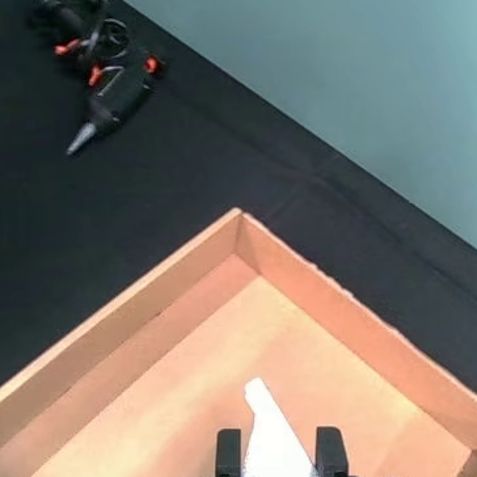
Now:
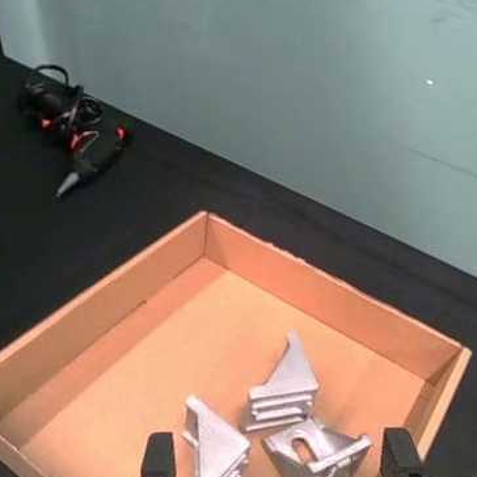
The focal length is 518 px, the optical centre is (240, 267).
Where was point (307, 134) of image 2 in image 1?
[378, 55]
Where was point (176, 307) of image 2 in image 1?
[193, 324]
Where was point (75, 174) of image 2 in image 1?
[91, 127]
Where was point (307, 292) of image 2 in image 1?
[349, 327]
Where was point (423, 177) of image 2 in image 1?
out of view
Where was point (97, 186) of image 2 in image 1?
[117, 138]
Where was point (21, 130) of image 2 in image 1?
[33, 48]
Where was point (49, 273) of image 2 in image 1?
[51, 262]
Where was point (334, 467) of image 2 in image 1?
out of view
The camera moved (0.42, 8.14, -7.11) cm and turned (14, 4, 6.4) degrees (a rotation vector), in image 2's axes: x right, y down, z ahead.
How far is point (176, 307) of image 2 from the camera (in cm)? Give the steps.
In image 1: (193, 324)
Lens distortion: small
With the camera's turn undone = (193, 324) rotated by (-14, -4, -6.4) degrees = (167, 467)
Parallax in y = 467 - 307 = 160 px
Pixels from centre = 467 - 267 = 200 px
Depth = (focal length * move down - pixels from centre * move ahead) / parallax = (518 * 8.14 - 200 * (-7.11)) / 160 = (4216.52 - (-1422)) / 160 = 5638.52 / 160 = 35.2 cm
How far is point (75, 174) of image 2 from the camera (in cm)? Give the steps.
In image 1: (91, 127)
Lens distortion: small
With the camera's turn undone = (91, 127) rotated by (-14, -4, -6.4) degrees = (49, 274)
Parallax in y = 274 - 174 = 100 px
Pixels from centre = 274 - 267 = 7 px
Depth = (focal length * move down - pixels from centre * move ahead) / parallax = (518 * 8.14 - 7 * (-7.11)) / 100 = (4216.52 - (-49.77)) / 100 = 4266.29 / 100 = 42.7 cm
